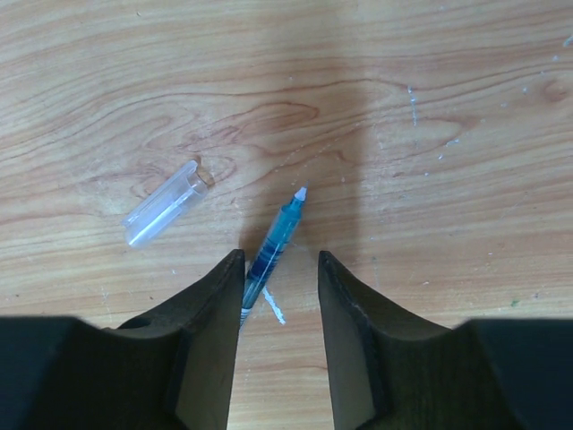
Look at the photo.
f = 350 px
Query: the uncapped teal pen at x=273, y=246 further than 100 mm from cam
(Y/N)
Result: Y
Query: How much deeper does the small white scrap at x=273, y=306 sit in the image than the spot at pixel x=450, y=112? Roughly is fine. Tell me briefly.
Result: Roughly 41 mm farther from the camera.
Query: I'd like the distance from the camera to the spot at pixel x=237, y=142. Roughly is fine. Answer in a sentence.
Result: The spot at pixel x=237, y=142 sits about 133 mm away.
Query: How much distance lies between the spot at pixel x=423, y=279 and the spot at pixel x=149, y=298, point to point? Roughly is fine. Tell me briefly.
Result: Close to 127 mm.
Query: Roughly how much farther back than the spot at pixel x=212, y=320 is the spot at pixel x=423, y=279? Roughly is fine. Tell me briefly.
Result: Looks like 69 mm.
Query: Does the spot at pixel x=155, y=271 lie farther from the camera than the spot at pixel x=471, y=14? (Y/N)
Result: Y
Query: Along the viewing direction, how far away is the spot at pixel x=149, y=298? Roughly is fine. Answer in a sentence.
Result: The spot at pixel x=149, y=298 sits about 168 mm away.
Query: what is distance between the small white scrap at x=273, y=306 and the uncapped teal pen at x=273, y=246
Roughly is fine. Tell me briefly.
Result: ~35 mm
